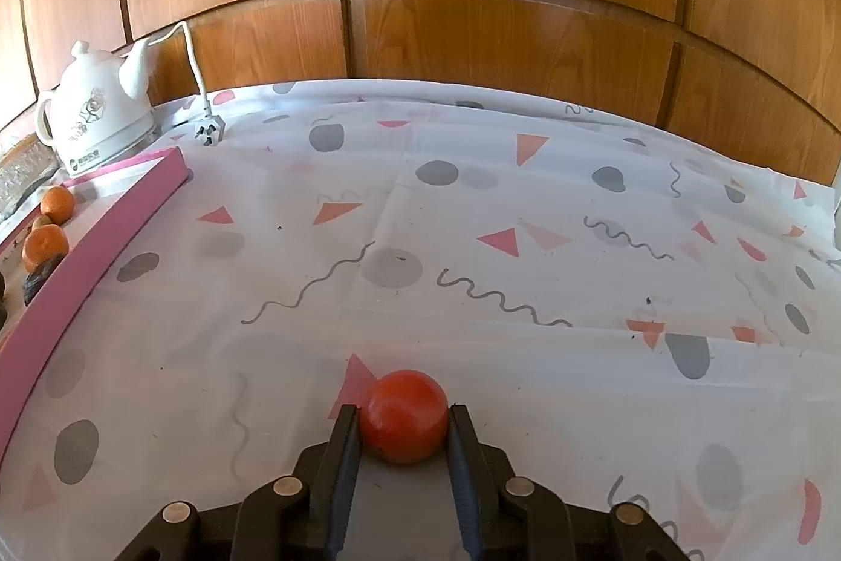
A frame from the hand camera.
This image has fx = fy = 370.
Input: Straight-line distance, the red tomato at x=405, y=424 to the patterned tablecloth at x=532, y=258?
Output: 126 mm.
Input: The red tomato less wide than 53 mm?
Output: Yes.
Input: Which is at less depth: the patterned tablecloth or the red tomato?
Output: The red tomato.
